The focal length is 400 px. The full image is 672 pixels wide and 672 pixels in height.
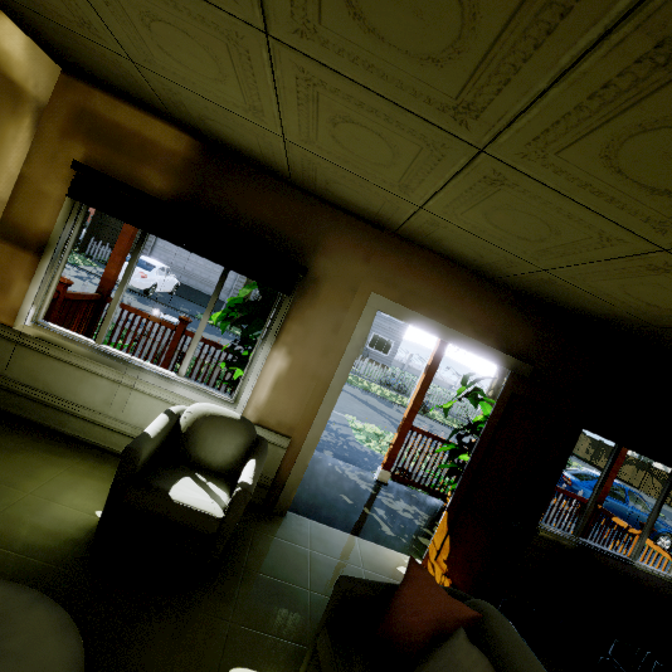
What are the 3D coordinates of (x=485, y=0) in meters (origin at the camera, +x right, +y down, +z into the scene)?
(0.40, -0.89, 1.07)

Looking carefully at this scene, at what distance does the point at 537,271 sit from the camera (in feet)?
9.53

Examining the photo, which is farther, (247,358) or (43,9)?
(247,358)

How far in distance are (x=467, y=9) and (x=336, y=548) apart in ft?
12.3

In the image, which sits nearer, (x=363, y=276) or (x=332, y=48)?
(x=332, y=48)

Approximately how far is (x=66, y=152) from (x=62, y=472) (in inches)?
100

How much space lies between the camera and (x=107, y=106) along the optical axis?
3456 millimetres

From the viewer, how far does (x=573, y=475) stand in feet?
40.9

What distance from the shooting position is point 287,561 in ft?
10.2

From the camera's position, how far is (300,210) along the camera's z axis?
11.8 feet

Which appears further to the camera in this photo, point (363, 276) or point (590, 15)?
point (363, 276)

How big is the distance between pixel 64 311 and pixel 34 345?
4.49 feet

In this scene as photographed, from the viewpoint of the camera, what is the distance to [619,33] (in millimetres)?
975

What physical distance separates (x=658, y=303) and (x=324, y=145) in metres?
2.33

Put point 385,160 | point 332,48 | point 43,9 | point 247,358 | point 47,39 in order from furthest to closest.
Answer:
1. point 247,358
2. point 47,39
3. point 43,9
4. point 385,160
5. point 332,48

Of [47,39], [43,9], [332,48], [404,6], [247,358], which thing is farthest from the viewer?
[247,358]

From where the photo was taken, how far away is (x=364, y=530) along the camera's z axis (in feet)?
13.5

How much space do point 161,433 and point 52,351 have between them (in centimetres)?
150

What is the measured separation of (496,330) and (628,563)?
114 inches

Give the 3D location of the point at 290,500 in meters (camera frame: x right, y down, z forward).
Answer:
(-0.42, 1.54, 3.75)

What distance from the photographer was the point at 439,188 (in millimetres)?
2302

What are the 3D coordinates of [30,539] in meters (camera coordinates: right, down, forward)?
(-1.75, 1.17, 2.39)

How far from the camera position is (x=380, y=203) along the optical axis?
9.94 feet
